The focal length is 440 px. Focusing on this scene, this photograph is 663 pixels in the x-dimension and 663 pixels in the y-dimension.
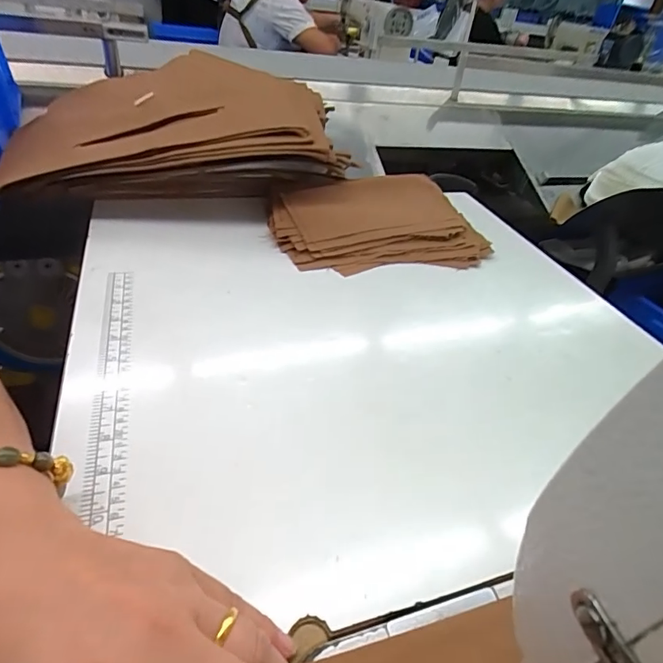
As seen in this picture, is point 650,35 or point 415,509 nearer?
point 415,509

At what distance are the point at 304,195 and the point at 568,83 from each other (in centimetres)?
106.3

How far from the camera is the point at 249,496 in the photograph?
550 mm

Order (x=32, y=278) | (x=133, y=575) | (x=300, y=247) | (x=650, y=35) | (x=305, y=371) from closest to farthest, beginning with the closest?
1. (x=133, y=575)
2. (x=300, y=247)
3. (x=305, y=371)
4. (x=32, y=278)
5. (x=650, y=35)

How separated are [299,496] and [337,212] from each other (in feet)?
1.16

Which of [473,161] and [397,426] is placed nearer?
[397,426]

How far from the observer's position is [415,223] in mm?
532

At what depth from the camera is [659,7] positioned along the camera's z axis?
203.0 centimetres

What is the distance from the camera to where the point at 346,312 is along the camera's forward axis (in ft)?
1.69

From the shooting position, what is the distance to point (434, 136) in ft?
3.06

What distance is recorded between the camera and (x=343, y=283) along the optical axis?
0.49 metres

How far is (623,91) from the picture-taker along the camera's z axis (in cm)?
116.0

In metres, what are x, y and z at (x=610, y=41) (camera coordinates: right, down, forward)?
(1.223, -1.271, 1.937)

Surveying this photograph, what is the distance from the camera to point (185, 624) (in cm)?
17.1

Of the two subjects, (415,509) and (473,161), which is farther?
(473,161)

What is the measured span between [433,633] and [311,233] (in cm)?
38.7

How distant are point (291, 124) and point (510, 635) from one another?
49.4 cm

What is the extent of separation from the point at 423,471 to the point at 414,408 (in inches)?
3.12

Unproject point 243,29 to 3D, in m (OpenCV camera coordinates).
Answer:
(-0.337, -1.160, 1.700)

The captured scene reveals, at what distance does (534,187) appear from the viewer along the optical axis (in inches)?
37.66

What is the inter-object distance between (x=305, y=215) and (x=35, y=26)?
0.63 meters

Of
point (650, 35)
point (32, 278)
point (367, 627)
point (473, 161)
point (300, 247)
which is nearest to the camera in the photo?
point (367, 627)

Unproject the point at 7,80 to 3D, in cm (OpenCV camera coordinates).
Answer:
(-49.4, -38.2, 67.3)
